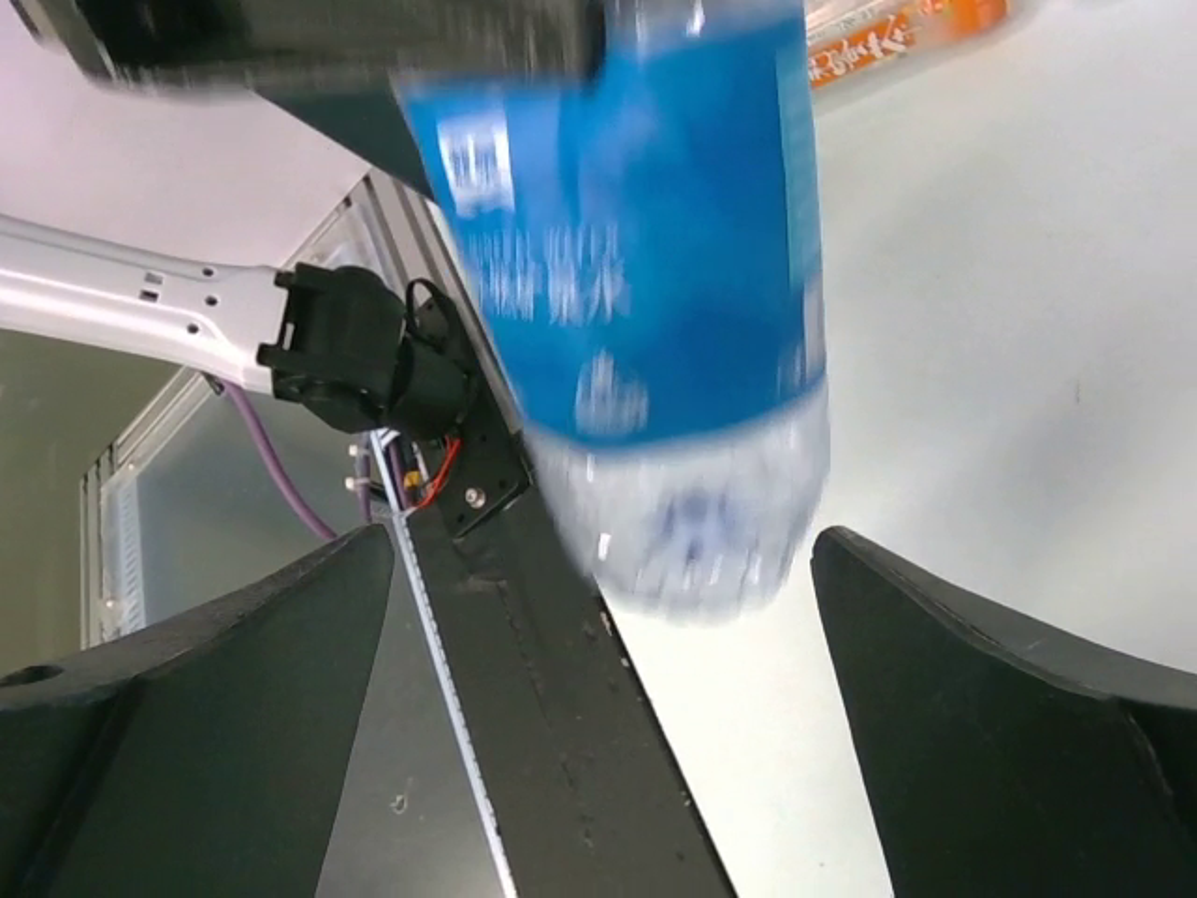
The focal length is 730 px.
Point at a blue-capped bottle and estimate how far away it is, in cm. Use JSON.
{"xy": [633, 210], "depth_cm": 10.3}
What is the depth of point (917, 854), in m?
0.100
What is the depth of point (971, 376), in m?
0.346
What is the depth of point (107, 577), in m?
0.779
